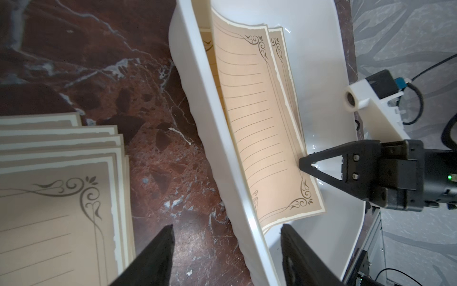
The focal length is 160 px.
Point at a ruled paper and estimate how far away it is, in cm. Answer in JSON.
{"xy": [264, 126], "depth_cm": 22.6}
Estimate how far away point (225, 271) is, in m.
0.189
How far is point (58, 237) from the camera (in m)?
0.108
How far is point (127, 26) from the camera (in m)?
0.136
